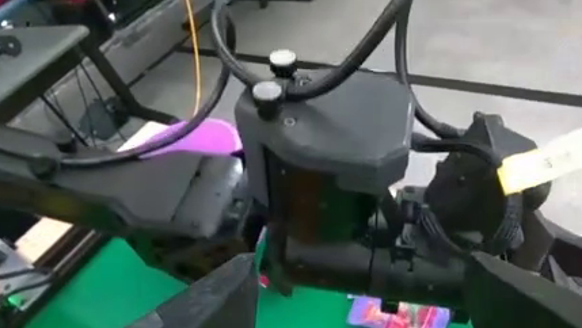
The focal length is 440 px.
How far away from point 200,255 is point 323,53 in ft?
8.213

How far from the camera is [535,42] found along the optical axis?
6.706 feet

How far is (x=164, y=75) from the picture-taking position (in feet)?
10.363

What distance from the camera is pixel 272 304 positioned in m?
0.503

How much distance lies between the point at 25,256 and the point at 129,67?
8.828ft

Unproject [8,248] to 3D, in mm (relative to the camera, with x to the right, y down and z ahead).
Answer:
(-445, 136, 724)

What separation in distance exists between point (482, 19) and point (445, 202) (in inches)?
96.02

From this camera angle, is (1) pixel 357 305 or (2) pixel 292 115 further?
(1) pixel 357 305

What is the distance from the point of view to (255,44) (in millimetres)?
3032

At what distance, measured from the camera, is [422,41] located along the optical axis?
93.62 inches

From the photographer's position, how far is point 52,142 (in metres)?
0.291

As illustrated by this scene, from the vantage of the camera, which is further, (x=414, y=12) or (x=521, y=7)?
(x=414, y=12)

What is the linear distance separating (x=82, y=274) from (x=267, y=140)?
574 millimetres

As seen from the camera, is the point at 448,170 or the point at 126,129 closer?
the point at 448,170

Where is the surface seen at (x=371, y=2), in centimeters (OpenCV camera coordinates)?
(52.6, -104.8, 291.5)

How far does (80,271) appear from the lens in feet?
2.170

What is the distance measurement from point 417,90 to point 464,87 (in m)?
0.217

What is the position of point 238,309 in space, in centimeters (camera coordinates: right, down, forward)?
(-1.0, 2.9, 8.6)

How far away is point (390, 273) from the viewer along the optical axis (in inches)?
8.97

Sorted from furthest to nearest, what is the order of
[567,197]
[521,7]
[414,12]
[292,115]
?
1. [414,12]
2. [521,7]
3. [567,197]
4. [292,115]

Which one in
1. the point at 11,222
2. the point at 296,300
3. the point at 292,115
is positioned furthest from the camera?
the point at 11,222

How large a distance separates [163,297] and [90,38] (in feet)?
2.366

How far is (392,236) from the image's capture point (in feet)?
0.758
